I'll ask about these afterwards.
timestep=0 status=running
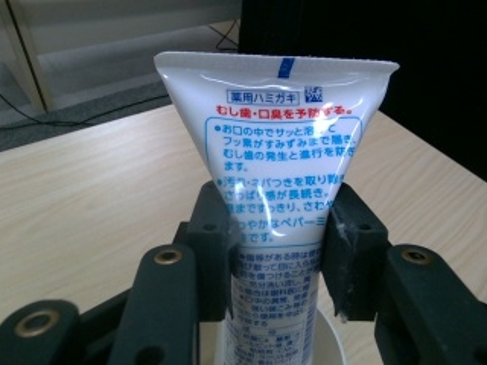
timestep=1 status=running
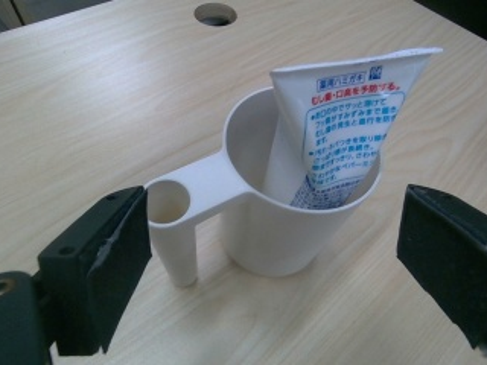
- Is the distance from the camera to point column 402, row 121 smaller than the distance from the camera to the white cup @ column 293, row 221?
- no
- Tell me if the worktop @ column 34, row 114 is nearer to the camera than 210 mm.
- no
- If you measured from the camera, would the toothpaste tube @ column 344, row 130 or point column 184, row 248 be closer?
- the toothpaste tube @ column 344, row 130
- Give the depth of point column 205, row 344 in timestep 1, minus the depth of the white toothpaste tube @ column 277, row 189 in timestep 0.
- 104 mm
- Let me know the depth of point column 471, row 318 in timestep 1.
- 71 mm
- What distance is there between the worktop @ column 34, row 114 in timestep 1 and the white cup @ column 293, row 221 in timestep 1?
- 246 mm
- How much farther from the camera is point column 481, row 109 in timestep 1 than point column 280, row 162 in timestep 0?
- 245 mm
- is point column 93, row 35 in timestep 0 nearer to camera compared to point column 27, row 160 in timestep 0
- no
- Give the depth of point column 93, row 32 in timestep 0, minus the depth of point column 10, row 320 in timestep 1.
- 1295 mm
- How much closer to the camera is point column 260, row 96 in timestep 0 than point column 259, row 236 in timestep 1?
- 81 mm
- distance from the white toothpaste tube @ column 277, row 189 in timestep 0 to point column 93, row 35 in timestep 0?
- 1542 mm
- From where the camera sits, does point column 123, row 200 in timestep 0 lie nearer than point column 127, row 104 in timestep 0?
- yes
